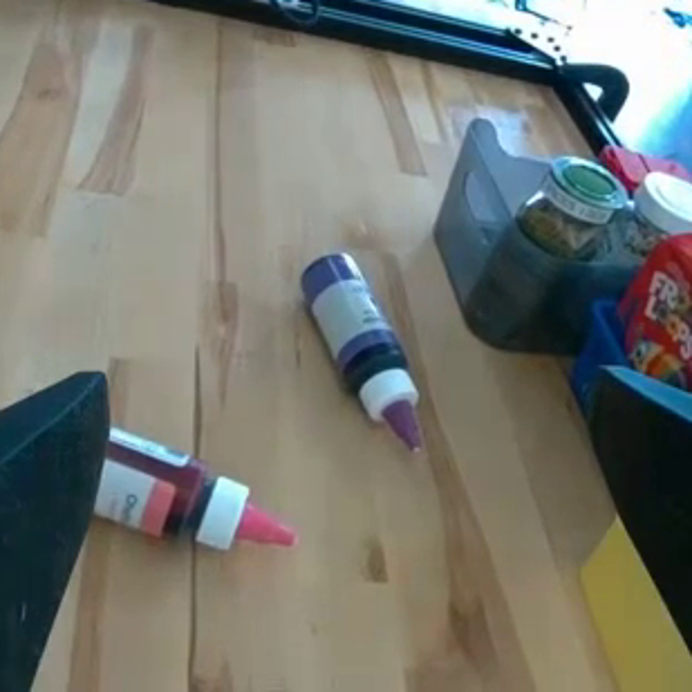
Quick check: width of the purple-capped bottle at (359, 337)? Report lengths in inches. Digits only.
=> 1.3
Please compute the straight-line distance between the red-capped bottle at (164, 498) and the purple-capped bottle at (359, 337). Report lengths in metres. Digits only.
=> 0.138
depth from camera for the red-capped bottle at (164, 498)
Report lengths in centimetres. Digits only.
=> 28.9
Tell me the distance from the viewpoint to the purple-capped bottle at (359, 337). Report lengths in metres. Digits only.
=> 0.381
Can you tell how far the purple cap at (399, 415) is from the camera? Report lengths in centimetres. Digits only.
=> 36.4
